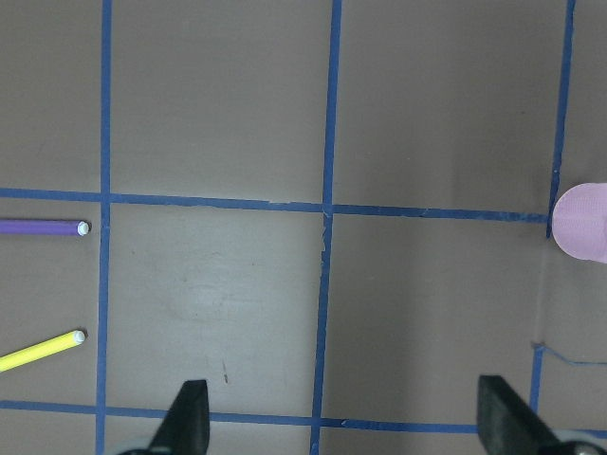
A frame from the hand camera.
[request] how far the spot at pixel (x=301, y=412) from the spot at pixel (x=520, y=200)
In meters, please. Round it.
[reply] Just about 0.33 m.
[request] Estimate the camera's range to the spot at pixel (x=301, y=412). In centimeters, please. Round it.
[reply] I'd estimate 49 cm.
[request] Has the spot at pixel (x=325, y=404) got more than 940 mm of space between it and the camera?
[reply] No.
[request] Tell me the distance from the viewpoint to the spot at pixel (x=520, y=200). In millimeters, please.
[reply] 472 mm from the camera.
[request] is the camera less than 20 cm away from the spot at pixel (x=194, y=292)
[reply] No.
